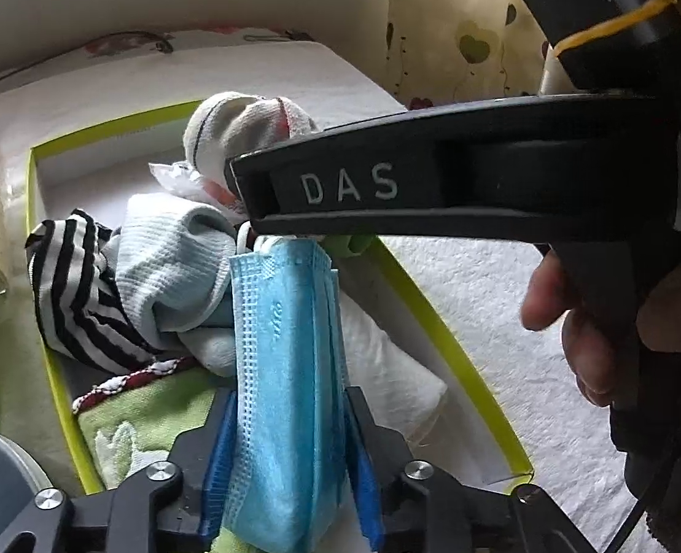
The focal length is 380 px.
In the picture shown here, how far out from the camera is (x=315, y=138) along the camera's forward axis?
0.064 meters

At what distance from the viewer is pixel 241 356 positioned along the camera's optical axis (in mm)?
98

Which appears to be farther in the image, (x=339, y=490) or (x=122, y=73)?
(x=122, y=73)

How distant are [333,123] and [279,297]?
246 millimetres

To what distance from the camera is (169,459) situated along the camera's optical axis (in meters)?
0.075

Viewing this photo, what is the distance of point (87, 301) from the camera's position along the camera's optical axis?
0.383 ft

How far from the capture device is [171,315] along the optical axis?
11.9 centimetres

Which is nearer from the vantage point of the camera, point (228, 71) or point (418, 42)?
point (228, 71)

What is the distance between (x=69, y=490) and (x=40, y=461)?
1.9cm

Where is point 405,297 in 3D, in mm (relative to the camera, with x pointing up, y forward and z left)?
(-9, 175, -30)

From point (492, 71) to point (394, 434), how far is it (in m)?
0.614

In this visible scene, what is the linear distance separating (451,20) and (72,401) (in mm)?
624

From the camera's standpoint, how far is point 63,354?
4.39 inches

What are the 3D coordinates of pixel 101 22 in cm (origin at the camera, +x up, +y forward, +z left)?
(32.5, 31.9, 27.6)

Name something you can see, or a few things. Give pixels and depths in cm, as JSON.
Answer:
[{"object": "box", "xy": [447, 342], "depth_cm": 16.2}, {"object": "blue mask", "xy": [284, 375], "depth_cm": 8.9}]

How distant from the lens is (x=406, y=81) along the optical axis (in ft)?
1.842

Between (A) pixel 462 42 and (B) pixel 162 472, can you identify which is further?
(A) pixel 462 42

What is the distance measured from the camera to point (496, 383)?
193 millimetres
